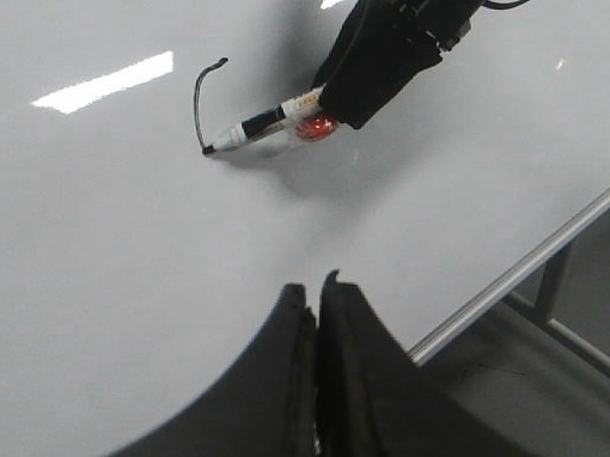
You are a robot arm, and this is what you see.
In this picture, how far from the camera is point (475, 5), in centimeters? I'd estimate 30.3 centimeters.
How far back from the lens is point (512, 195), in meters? That's 0.523 meters.
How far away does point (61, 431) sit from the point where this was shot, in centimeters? About 34.5 centimeters from the camera.
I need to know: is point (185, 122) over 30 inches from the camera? No
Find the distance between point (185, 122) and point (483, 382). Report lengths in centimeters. My estimate is 117.7 centimeters.
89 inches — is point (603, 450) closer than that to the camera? Yes
